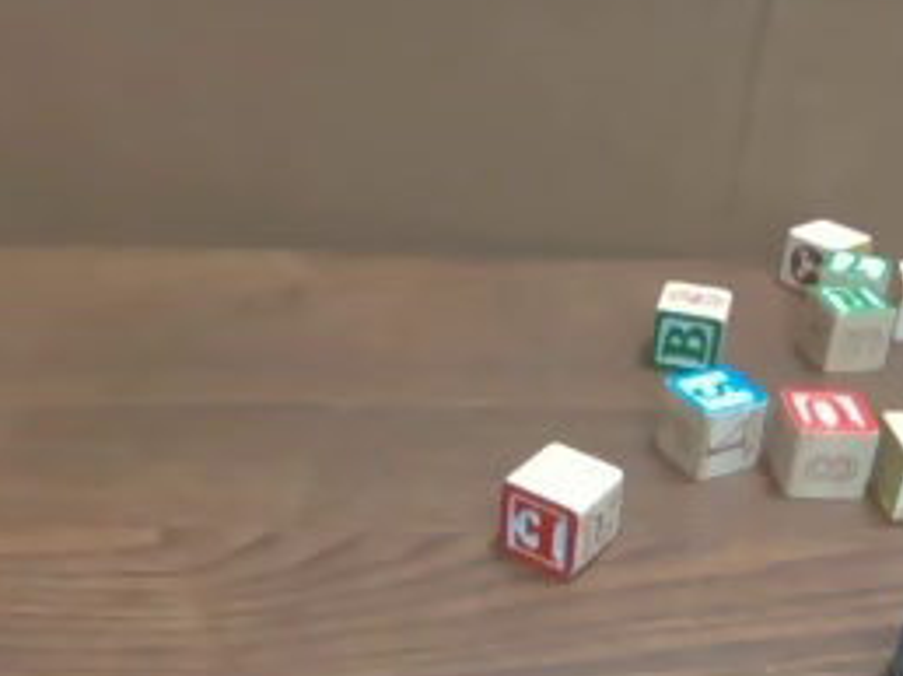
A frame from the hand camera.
Q1. If the wrist rolled 180 degrees so the camera is upside down, would the wooden cube @ <565, 488> show up to the right or left of the red-faced cube @ <824, 425>? Answer in JSON.
A1. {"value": "right"}

Q2. Would the red-faced cube @ <824, 425> mostly fit inside a crop of the image's right half? Answer in JSON.
A2. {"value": "yes"}

